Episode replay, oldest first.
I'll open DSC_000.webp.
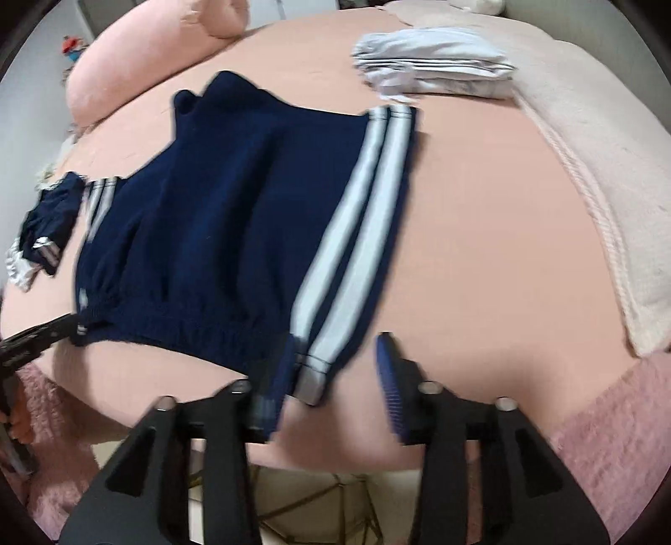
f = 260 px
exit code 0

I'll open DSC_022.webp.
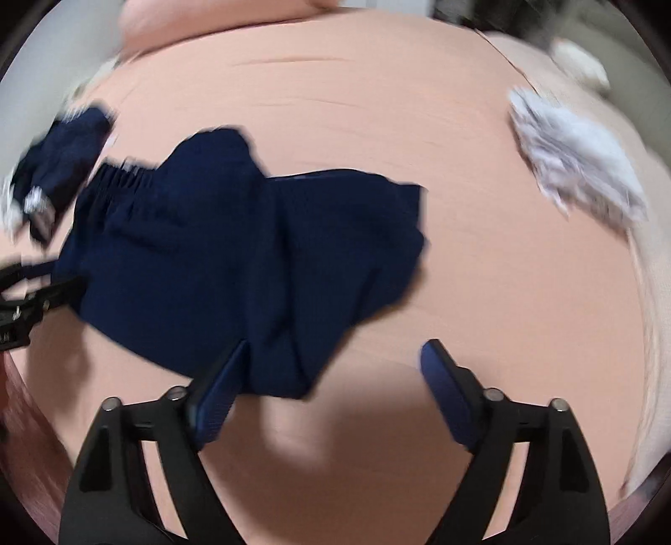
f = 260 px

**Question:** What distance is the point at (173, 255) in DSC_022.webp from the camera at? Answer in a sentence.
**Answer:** The point at (173, 255) in DSC_022.webp sits 13.8 cm from the camera.

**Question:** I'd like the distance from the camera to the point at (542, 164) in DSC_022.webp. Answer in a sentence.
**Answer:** From the lens, the point at (542, 164) in DSC_022.webp is about 18.1 cm away.

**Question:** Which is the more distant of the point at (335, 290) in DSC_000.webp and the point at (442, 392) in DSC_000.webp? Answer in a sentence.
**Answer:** Of the two, the point at (335, 290) in DSC_000.webp and the point at (442, 392) in DSC_000.webp, the farther is the point at (335, 290) in DSC_000.webp.

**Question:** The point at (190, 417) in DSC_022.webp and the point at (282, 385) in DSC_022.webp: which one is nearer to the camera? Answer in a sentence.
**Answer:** Of the point at (190, 417) in DSC_022.webp and the point at (282, 385) in DSC_022.webp, nearest the camera position is the point at (190, 417) in DSC_022.webp.

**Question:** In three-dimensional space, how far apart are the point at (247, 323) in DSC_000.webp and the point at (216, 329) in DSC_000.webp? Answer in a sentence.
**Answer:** The actual distance between the point at (247, 323) in DSC_000.webp and the point at (216, 329) in DSC_000.webp is close to 1.9 cm.

